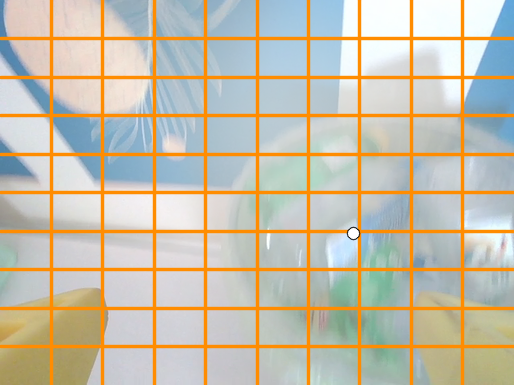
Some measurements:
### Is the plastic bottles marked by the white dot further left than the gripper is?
No

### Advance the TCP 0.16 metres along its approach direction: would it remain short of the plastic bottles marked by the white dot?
No

